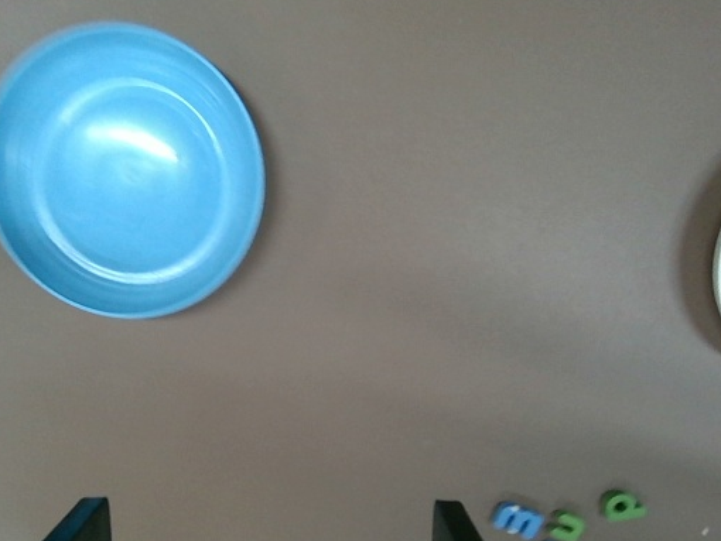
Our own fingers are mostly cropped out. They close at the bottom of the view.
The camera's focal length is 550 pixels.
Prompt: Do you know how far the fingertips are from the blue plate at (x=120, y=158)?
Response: 32 centimetres

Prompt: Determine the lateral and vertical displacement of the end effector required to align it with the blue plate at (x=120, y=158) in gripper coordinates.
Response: left by 13 centimetres; up by 16 centimetres

